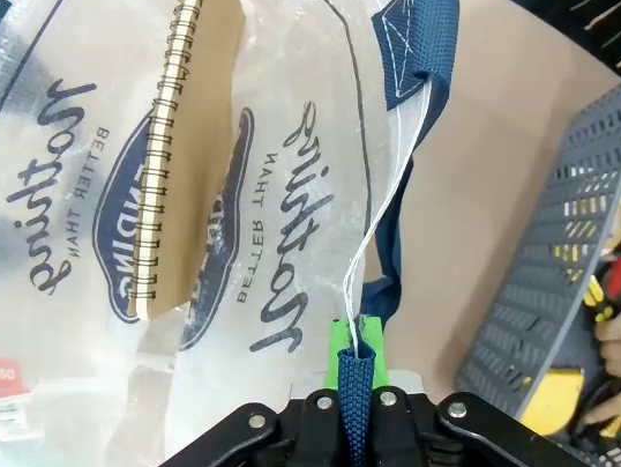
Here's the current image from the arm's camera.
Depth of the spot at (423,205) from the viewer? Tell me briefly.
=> Around 33.2 centimeters.
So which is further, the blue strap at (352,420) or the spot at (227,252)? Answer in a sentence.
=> The spot at (227,252) sits farther back.
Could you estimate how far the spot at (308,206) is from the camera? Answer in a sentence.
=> I'd say 19.7 centimeters.
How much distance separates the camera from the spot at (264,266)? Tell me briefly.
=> Roughly 20.8 centimeters.
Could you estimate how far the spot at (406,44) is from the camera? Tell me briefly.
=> Estimated at 13.9 centimeters.
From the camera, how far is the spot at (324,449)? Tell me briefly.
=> Depth: 8.4 centimeters.
